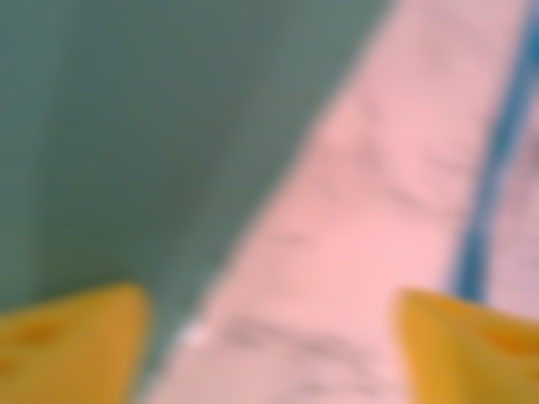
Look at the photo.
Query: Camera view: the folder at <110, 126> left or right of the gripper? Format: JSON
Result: {"value": "left"}
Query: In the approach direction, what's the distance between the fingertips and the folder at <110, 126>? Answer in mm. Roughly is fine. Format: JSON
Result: {"value_mm": 11}
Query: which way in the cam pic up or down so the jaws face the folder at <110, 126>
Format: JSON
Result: {"value": "up"}
